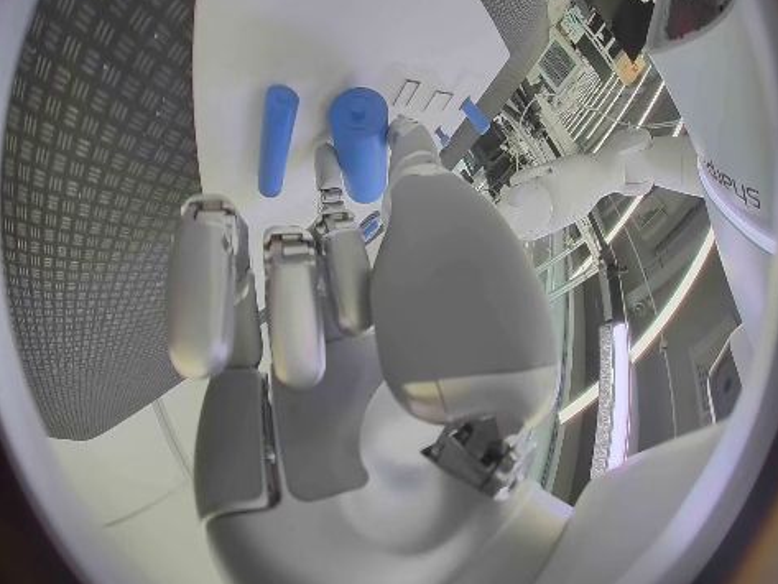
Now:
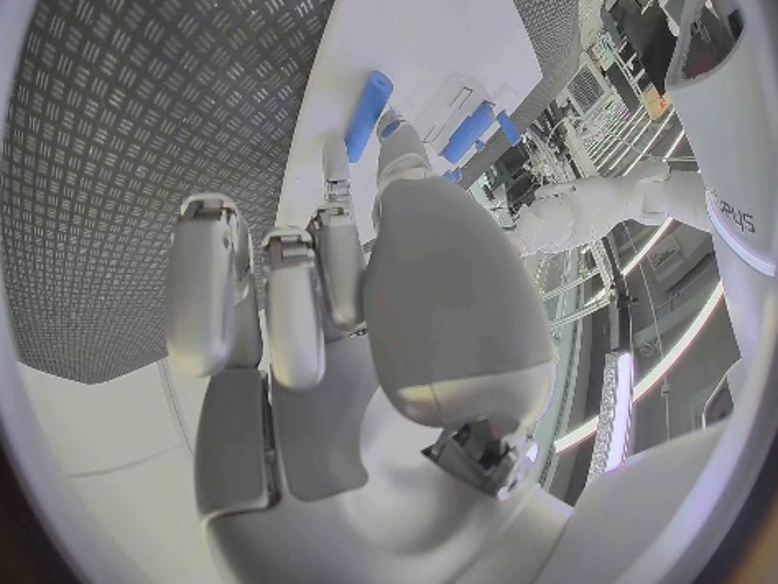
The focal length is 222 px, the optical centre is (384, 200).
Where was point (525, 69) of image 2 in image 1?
[490, 55]
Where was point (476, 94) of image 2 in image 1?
[426, 86]
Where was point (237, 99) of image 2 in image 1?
[130, 166]
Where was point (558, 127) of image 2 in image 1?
[531, 105]
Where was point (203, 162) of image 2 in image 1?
[119, 232]
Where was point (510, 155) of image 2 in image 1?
[486, 139]
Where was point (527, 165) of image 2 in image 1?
[504, 145]
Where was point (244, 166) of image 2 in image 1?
[163, 226]
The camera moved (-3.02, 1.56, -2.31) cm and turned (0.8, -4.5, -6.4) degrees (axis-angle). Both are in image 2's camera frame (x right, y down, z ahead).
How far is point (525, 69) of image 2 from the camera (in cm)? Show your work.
In image 1: (490, 55)
Lens distortion: too large to triangulate
Depth ≈ 23.7 cm
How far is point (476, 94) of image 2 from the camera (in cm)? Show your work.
In image 1: (426, 86)
Lens distortion: too large to triangulate
Depth ≈ 18.9 cm
